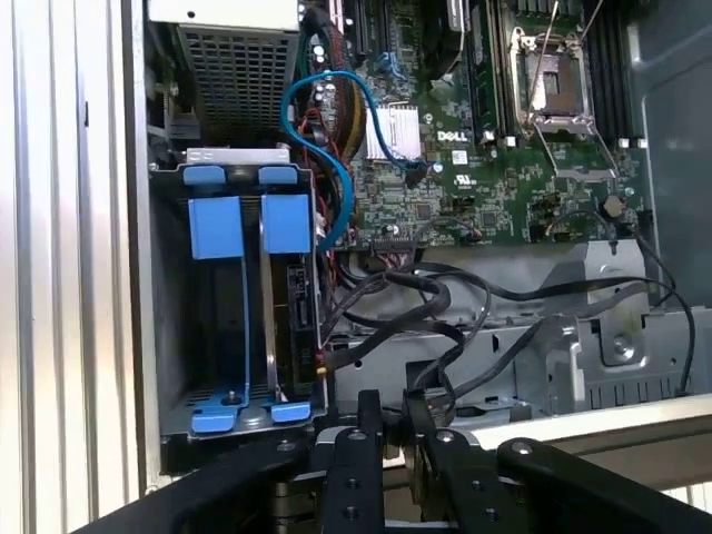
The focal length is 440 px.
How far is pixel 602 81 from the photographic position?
400 mm

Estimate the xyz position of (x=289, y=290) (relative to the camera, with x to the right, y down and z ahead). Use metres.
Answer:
(-0.029, 0.008, 0.199)

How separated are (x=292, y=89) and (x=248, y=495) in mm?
206

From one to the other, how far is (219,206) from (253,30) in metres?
0.078

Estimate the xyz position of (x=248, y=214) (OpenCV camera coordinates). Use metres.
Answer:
(-0.048, -0.027, 0.201)

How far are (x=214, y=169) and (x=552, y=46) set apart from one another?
0.354 m

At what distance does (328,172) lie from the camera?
0.867 ft

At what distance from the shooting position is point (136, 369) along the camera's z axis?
16.9 cm

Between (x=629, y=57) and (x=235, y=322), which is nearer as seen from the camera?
(x=235, y=322)

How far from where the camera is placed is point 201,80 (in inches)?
9.06

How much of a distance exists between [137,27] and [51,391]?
0.257 m

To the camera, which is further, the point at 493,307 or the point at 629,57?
the point at 629,57

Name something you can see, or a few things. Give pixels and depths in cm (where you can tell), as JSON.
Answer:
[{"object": "looping blue wire", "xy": [286, 112]}, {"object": "disk", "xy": [297, 317], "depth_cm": 19.8}]

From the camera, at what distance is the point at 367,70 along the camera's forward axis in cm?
35.2

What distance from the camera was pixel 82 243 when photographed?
0.319 m

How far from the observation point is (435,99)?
1.197 feet

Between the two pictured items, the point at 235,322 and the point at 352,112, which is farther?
the point at 235,322

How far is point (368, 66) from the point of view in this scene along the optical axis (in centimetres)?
35.3
